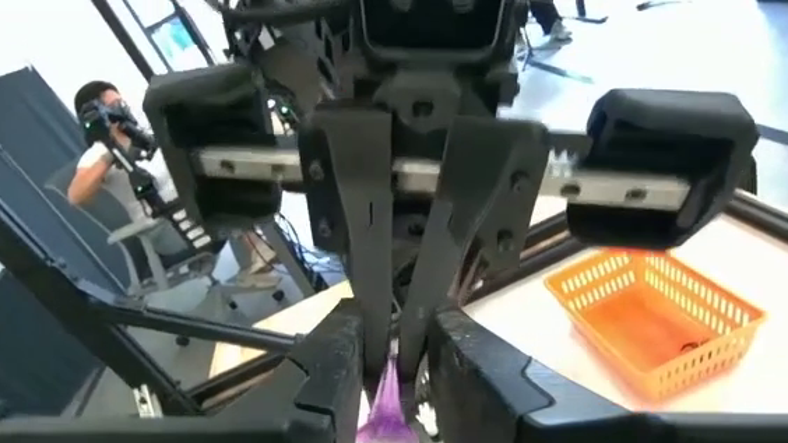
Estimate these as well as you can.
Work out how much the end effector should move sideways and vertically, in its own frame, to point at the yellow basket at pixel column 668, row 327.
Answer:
Right by 285mm and down by 166mm.
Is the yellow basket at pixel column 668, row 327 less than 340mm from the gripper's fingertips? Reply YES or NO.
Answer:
NO.
